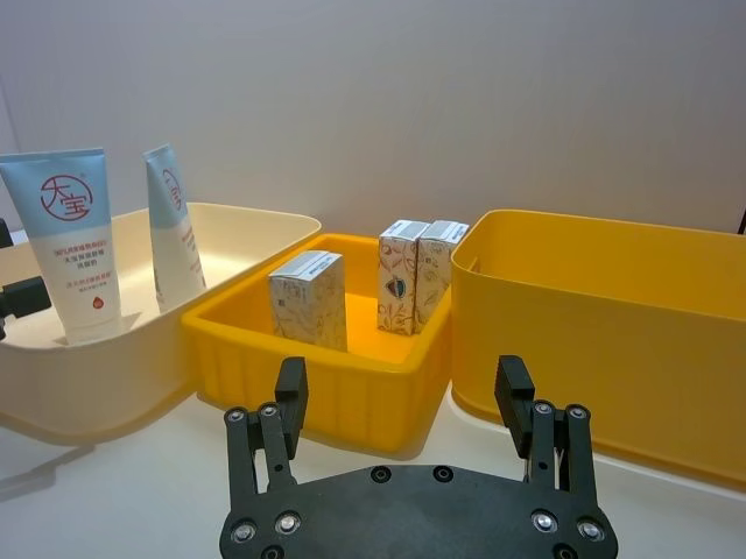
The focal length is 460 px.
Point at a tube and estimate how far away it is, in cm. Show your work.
Pixel: (177, 267)
Endpoints: (150, 231), (190, 222)
Apparent size = √((190 − 150)² + (231 − 222)²) = 41 px
Actual size ≈ 3.7 cm
Depth = focal length × actual size / apparent size = 460 × 3.7 / 41 = 41.5 cm
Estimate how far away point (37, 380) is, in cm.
28.6
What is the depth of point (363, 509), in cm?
11.1
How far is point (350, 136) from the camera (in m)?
0.513
